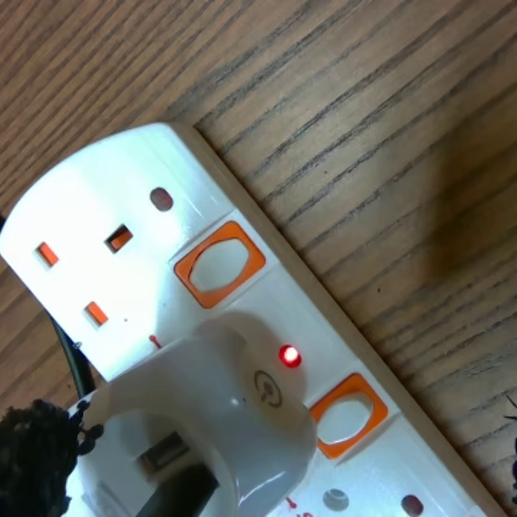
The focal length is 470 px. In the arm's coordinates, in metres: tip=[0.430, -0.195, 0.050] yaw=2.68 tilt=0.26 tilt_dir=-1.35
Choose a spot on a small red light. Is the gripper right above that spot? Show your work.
Small red light: pixel (289, 356)
Going straight down, the gripper lands at: (324, 356)
Error right in the image ≈ -0.009 m
Error up in the image ≈ 0.001 m
Image right, in the arm's axes = (cos(yaw), sin(yaw)) = (cos(2.68), sin(2.68)) = (-0.895, 0.445)
Image up, in the arm's axes = (-sin(yaw), cos(yaw)) = (-0.445, -0.895)
Move = error right · image right + error up · image up = -0.009 · (-0.895, 0.445) + 0.001 · (-0.445, -0.895) = (0.008, -0.005) m
New position = tip + move = (0.430, -0.195) + (0.008, -0.005) = (0.438, -0.200) m
Distance to move = √(0.008² + (-0.005)²) = 0.009 m
Lined up (within 0.02 m)? 0.009 < 0.02, so yes
